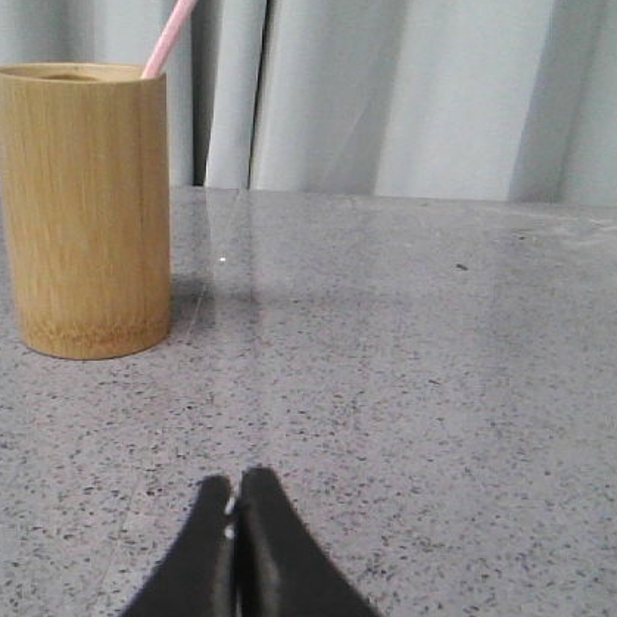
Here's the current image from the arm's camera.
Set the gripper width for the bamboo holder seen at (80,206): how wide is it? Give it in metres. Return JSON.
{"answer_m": 0.076}

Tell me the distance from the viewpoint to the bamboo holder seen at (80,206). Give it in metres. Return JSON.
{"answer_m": 0.317}

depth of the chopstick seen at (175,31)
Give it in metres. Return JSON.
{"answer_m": 0.319}

